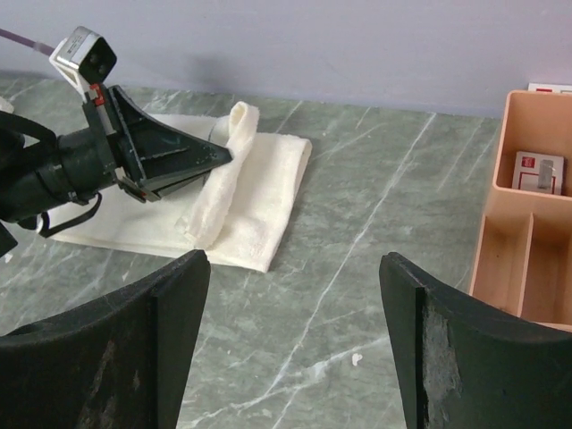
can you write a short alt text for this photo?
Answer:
a black robot gripper holds a pale cloth over a dark marbled surface, with an orange-brown divided bin to the right.
The surface at (487, 116) is how far from the surface at (351, 82) (m)? Roughly is fine.
Answer:
The distance is about 0.14 meters.
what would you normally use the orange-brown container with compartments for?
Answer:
it's normally used for storing and sorting small items.
The cream towel at (266, 192) and the surface at (264, 407): distance (m)? Roughly is fine.
Answer:
Approximately 0.20 meters.
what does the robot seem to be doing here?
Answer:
handling a cloth
